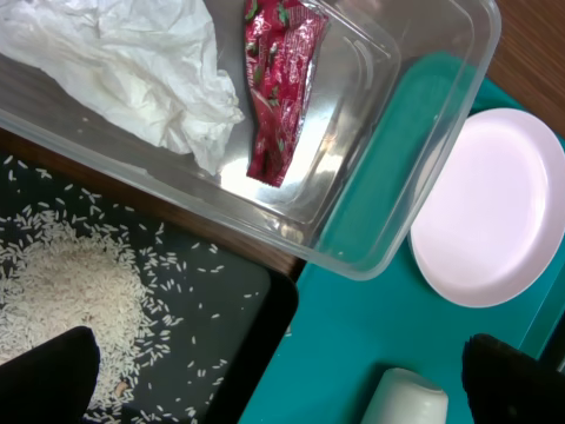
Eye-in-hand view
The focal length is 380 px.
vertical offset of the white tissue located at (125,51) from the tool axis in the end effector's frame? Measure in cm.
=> 5.9 up
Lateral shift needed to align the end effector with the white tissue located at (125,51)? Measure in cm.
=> 9.5 left
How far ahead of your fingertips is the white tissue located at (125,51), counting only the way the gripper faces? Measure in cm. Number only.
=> 17.9
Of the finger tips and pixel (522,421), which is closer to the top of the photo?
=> the finger tips
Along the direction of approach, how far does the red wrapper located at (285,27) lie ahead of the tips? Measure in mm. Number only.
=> 214
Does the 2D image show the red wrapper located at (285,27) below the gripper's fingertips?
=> no
